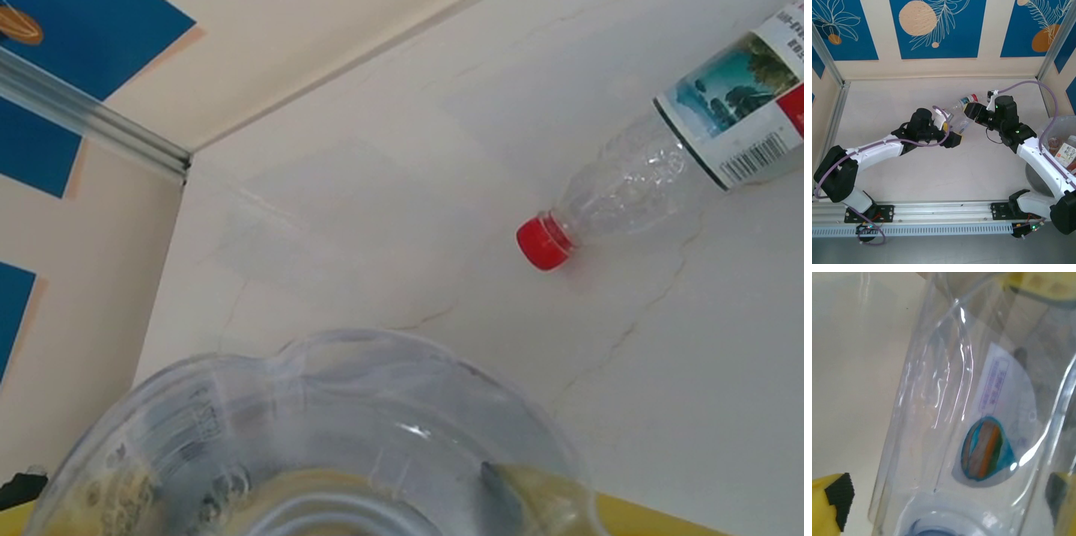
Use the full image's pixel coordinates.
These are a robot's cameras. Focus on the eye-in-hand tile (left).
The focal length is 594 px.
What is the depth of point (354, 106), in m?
0.590
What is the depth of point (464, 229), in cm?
43.1
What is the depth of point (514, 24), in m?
0.464
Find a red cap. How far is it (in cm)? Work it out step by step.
Pixel: (542, 240)
Edge pixels: (528, 220), (560, 265)
Size in pixels = sqrt((560 - 528)**2 + (265 - 220)**2) = 55 px
Physical size ~ 3.2 cm
Depth = focal length * physical size / size in pixels = 594 * 3.2 / 55 = 34.6 cm
